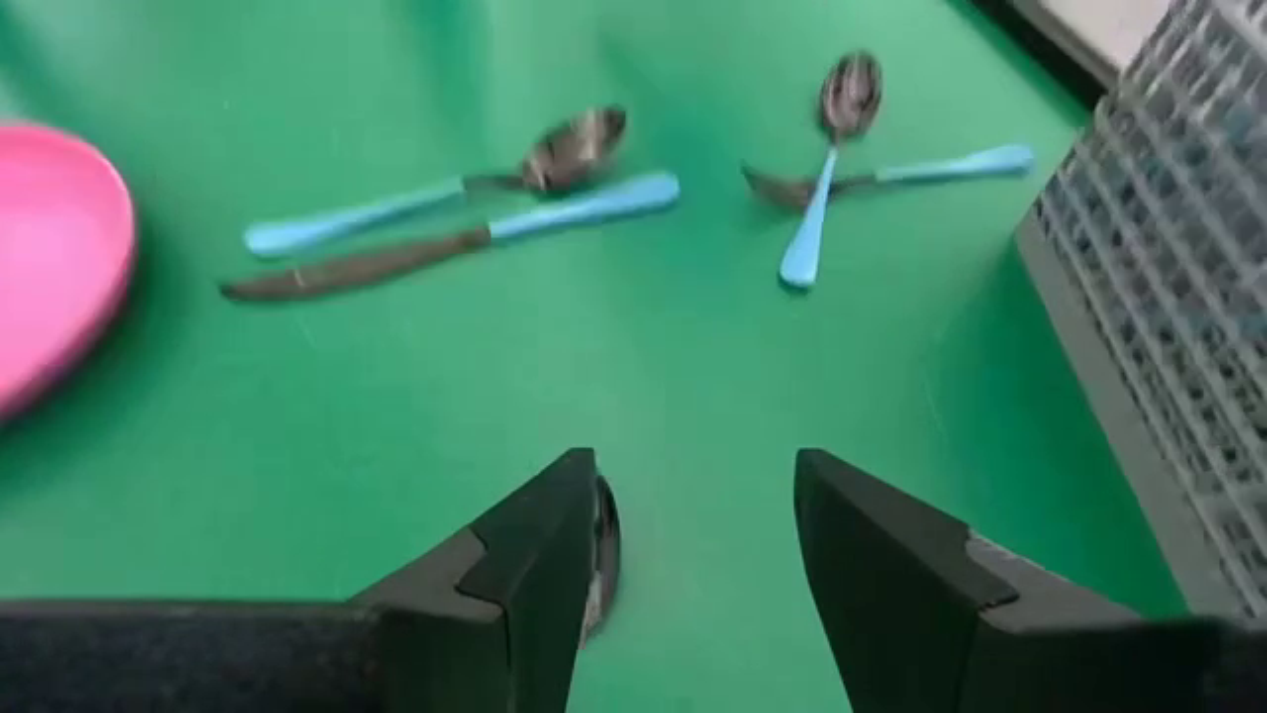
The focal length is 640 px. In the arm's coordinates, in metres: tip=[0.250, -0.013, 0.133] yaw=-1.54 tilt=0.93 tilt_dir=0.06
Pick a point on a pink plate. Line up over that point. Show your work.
Pink plate: at (68, 244)
Where the gripper would land: (684, 624)
Error right in the image ≈ -0.292 m
Error up in the image ≈ 0.170 m
Image right, in the arm's axes = (cos(yaw), sin(yaw)) = (cos(-1.54), sin(-1.54)) = (0.031, -1.000)
Image up, in the arm's axes = (-sin(yaw), cos(yaw)) = (1.000, 0.031)
Move = error right * image right + error up * image up = -0.292 * (0.031, -1.000) + 0.170 * (1.000, 0.031) = (0.161, 0.297) m
New position = tip + move = (0.250, -0.013) + (0.161, 0.297) = (0.411, 0.284) m
Length of the move = sqrt(0.161^2 + 0.297^2) = 0.338 m
Already lined up (within 0.02 m)? 0.338 >= 0.02, so no
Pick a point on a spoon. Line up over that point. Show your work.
Spoon: at (569, 155)
Where the gripper would land: (684, 624)
Error right in the image ≈ -0.050 m
Error up in the image ≈ 0.224 m
Image right, in the arm's axes = (cos(yaw), sin(yaw)) = (cos(-1.54), sin(-1.54)) = (0.031, -1.000)
Image up, in the arm's axes = (-sin(yaw), cos(yaw)) = (1.000, 0.031)
Move = error right * image right + error up * image up = -0.050 * (0.031, -1.000) + 0.224 * (1.000, 0.031) = (0.222, 0.057) m
New position = tip + move = (0.250, -0.013) + (0.222, 0.057) = (0.472, 0.044) m
Length of the move = sqrt(0.222^2 + 0.057^2) = 0.229 m
Already lined up (within 0.02 m)? 0.229 >= 0.02, so no
